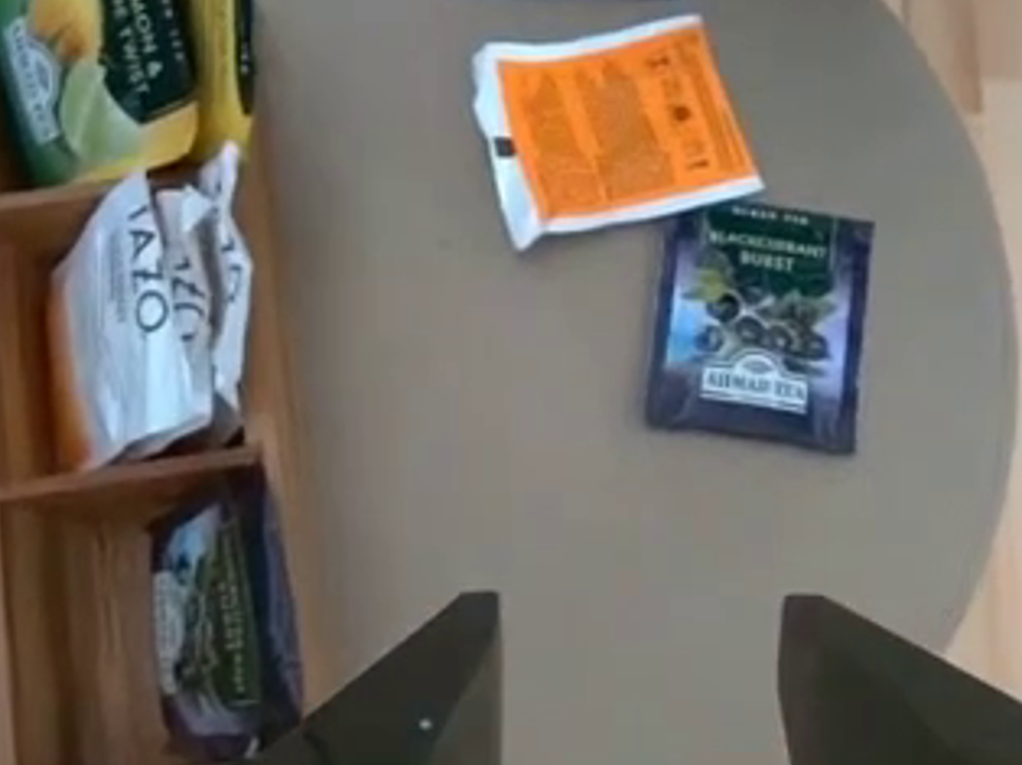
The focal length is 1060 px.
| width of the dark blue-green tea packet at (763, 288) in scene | 6.2 centimetres |
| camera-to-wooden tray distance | 28.3 centimetres |
